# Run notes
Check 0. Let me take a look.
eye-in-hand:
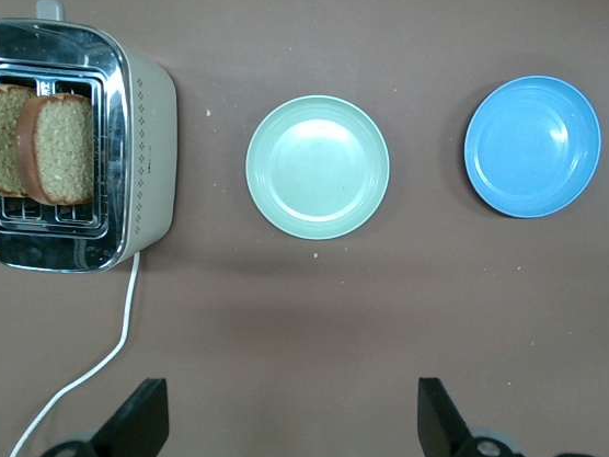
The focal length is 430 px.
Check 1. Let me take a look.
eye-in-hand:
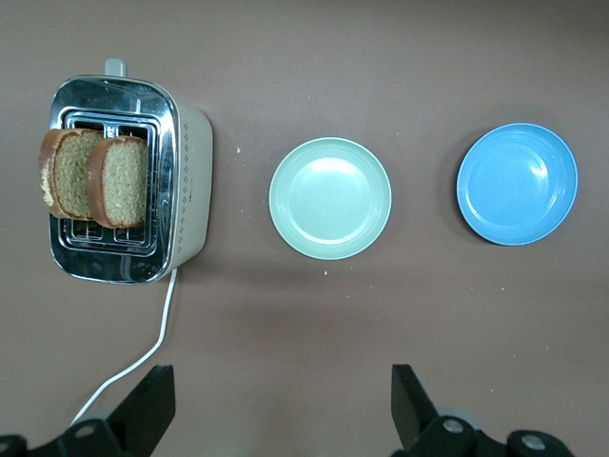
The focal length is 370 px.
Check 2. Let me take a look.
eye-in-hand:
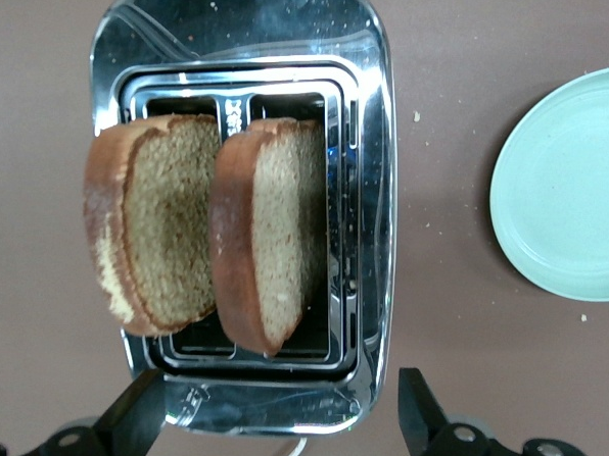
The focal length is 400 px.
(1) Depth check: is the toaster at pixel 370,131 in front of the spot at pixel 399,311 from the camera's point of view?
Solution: Yes.
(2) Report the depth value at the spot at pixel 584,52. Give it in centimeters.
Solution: 33.0 centimeters.
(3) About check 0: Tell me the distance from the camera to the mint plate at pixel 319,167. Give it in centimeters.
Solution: 60.8 centimeters.
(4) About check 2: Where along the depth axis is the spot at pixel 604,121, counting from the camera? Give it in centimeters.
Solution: 33.2 centimeters.
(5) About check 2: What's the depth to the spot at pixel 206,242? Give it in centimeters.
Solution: 21.9 centimeters.
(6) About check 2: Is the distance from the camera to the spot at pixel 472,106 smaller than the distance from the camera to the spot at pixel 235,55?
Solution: No.
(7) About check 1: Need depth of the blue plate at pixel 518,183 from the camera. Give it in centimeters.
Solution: 61.2 centimeters.
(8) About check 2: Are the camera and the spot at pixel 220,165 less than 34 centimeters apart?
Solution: Yes.
